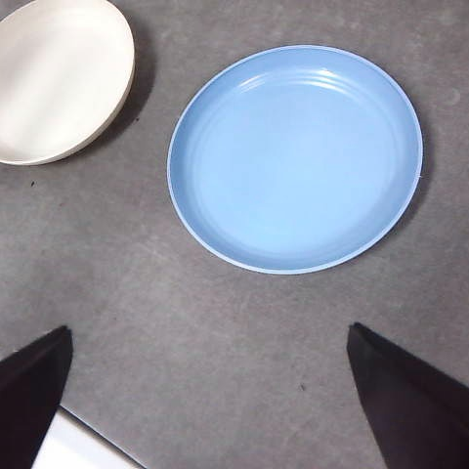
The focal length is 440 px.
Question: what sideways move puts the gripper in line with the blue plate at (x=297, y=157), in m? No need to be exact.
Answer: right 0.07 m

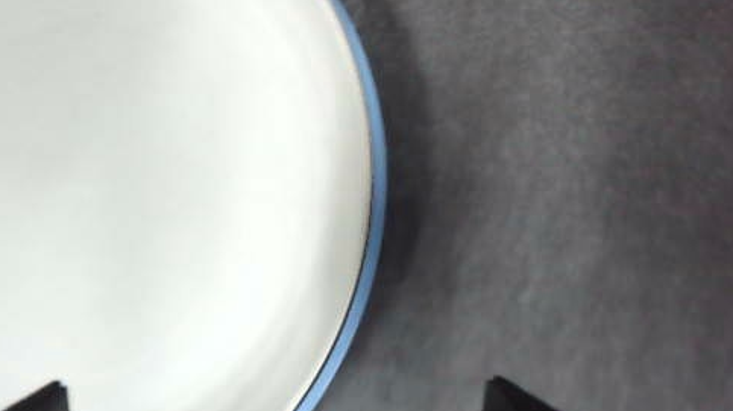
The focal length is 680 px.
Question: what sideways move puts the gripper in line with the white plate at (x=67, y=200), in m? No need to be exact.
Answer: left 0.07 m

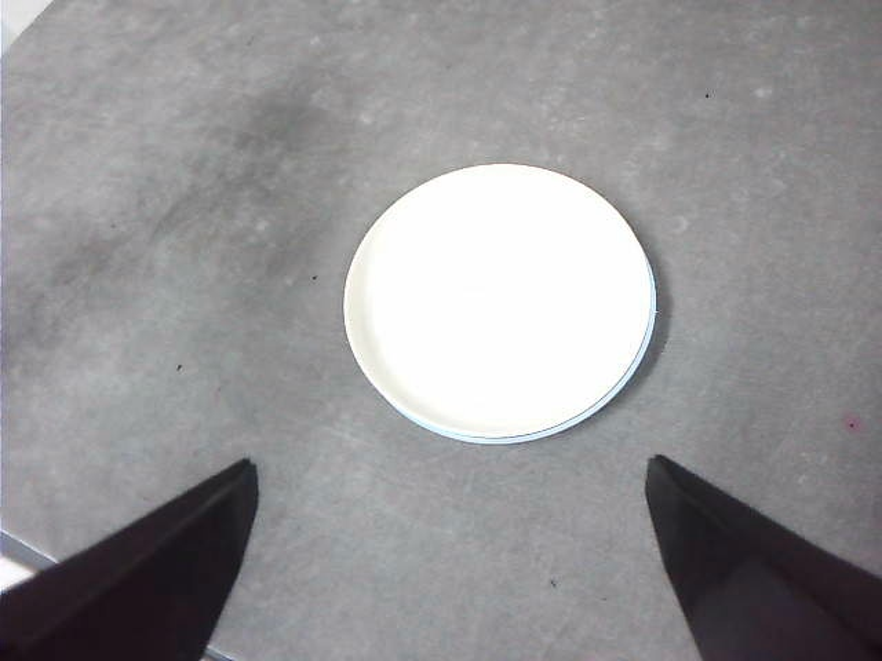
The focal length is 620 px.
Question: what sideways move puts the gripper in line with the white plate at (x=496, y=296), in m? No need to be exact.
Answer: right 0.03 m

